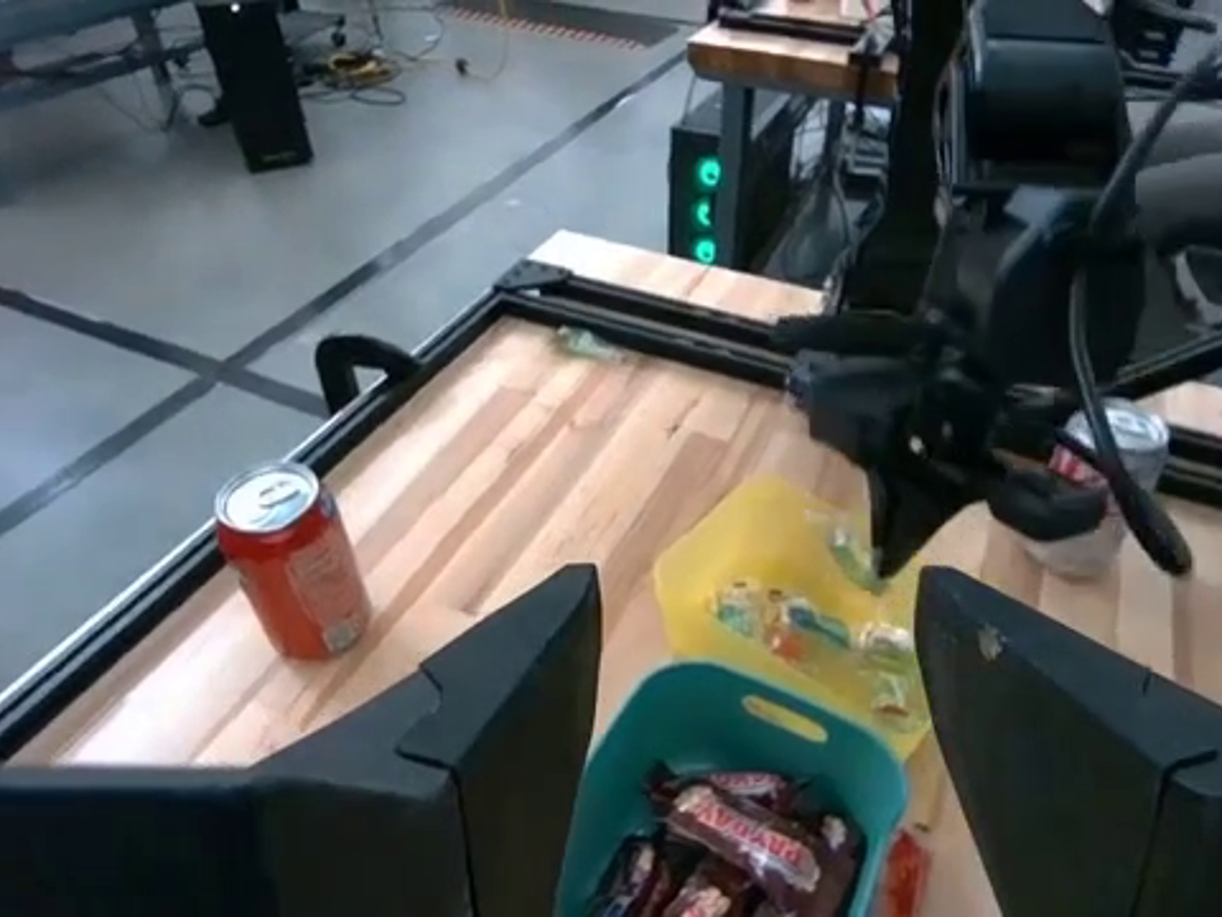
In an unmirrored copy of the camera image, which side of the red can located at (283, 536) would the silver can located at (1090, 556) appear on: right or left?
Right

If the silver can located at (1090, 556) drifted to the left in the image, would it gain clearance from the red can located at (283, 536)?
No

